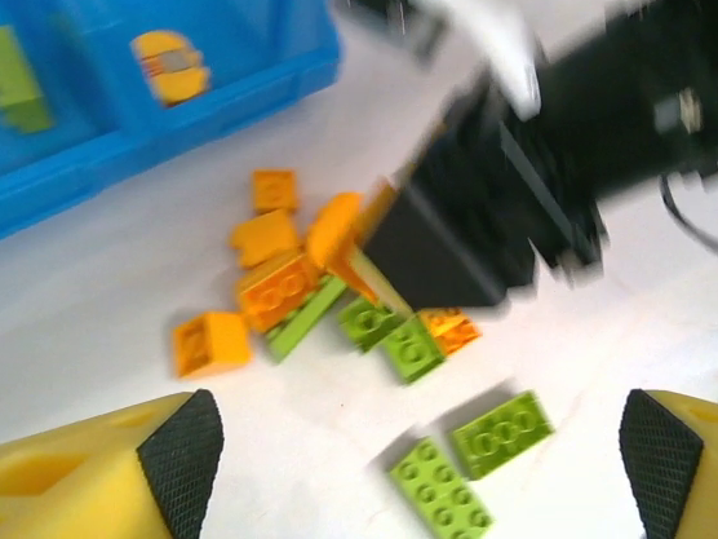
wondering how long the studded orange block at pixel 274,290 is
(A) 5.2 centimetres
(B) 1.9 centimetres
(C) 2.6 centimetres
(D) 3.7 centimetres
A
Would you mind estimating how wide the studded orange block at pixel 274,290 is?
(A) 7.3 centimetres
(B) 31.5 centimetres
(C) 3.5 centimetres
(D) 15.2 centimetres
C
Jaw opening for the lime green lego at pixel 512,428?
(A) 3.0 centimetres
(B) 2.0 centimetres
A
How far is the lime green lego at pixel 512,428 from where the picture was taken?
(A) 33.0 centimetres
(B) 18.7 centimetres
(C) 10.6 centimetres
A
